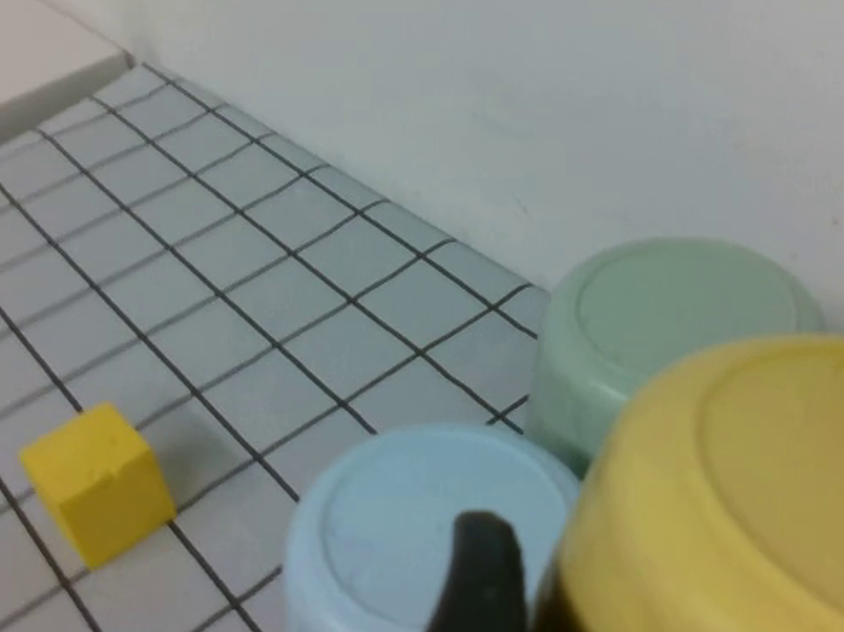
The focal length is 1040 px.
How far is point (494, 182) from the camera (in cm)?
45.2
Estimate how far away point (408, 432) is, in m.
0.220
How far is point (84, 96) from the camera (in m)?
0.715
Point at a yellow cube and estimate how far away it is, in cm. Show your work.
Position in the image: (92, 470)
Edge pixels: (66, 424), (136, 541)
Size in the image = sqrt((136 - 66)^2 + (541 - 424)^2) = 136 px
Physical size: about 5.0 cm
Distance = focal length * physical size / size in the image = 1040 * 5.0 / 136 = 38.2 cm
